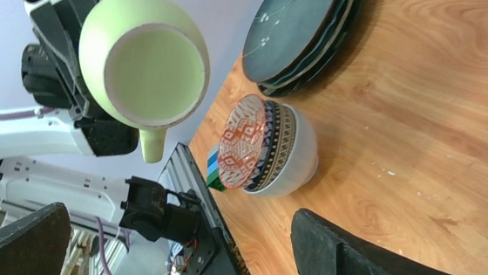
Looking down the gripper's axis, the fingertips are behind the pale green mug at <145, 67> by 80 millimetres.
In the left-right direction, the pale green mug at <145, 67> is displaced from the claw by 19 millimetres to the left.
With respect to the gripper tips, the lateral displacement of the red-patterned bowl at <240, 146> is 67 millimetres to the right.
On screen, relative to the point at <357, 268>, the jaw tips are higher.
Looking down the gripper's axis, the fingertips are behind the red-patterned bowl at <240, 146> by 263 millimetres.
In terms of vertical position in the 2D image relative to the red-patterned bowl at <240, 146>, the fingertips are further down.
